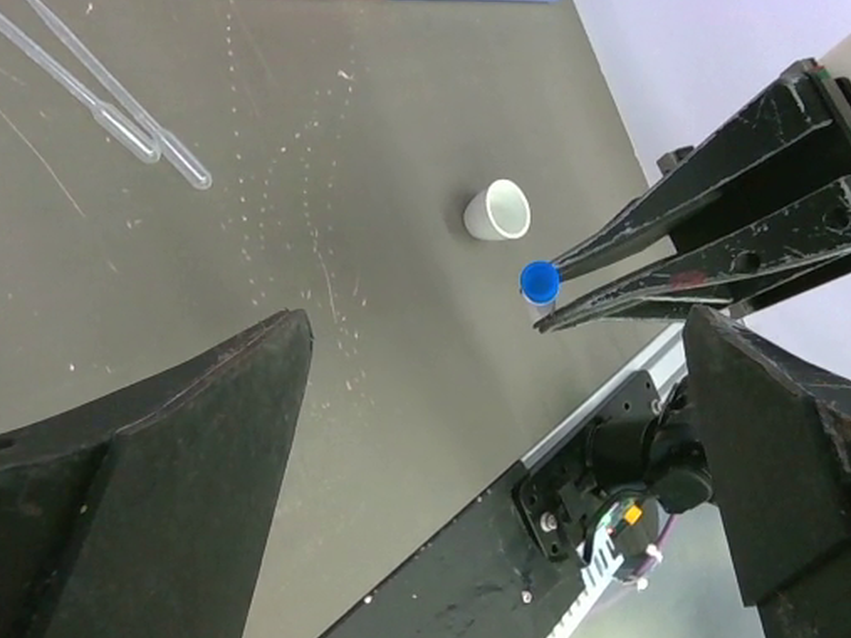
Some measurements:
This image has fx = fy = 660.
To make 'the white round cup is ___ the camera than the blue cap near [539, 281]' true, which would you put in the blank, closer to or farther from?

farther from

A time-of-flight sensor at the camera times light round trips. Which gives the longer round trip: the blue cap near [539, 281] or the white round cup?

the white round cup

